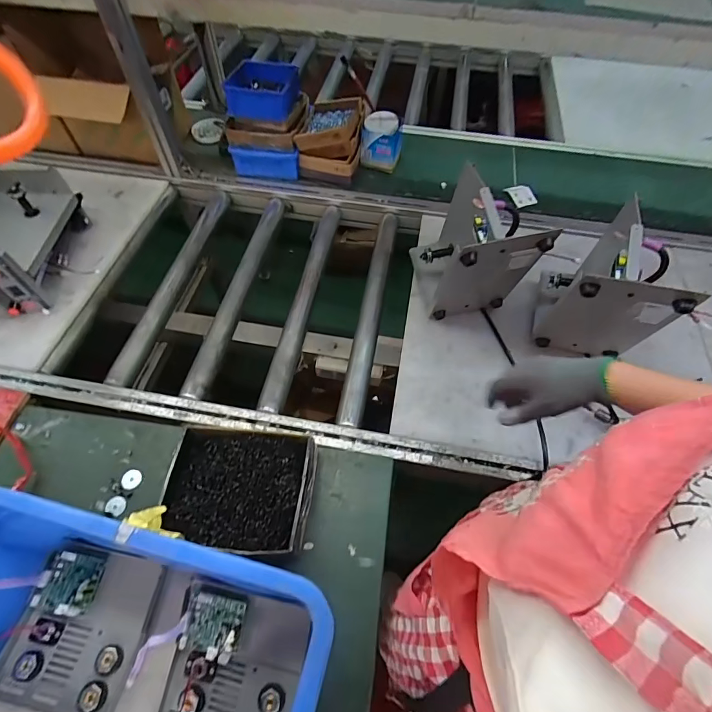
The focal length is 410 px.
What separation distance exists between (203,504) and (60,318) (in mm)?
547

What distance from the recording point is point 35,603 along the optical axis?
20.54 inches

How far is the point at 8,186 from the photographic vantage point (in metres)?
0.799

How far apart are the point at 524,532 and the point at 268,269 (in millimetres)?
1760

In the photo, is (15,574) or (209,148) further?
(209,148)

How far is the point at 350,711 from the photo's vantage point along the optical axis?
50.9cm

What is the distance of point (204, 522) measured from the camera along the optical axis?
57.0 centimetres

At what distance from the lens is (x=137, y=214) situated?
103.1 cm

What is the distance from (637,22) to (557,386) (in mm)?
684

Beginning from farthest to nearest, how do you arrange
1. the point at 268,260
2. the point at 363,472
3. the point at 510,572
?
the point at 268,260, the point at 363,472, the point at 510,572

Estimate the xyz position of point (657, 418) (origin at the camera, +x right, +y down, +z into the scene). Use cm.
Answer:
(20.2, 4.2, 27.4)

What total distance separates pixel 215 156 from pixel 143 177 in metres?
0.193

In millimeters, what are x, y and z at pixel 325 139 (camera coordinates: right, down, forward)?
(-74, -523, 987)

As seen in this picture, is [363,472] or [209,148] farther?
[209,148]

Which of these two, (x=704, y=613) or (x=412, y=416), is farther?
(x=412, y=416)

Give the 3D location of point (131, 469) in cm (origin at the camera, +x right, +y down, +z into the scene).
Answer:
(-35.9, 18.1, 65.3)

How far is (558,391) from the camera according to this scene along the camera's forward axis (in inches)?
18.27

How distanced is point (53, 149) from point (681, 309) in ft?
4.795

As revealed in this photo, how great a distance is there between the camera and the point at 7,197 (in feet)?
2.627

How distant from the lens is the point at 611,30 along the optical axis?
0.692 meters

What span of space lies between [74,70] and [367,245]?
3.750 ft

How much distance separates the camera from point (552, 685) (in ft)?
0.533

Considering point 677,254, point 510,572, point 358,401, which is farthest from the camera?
point 677,254
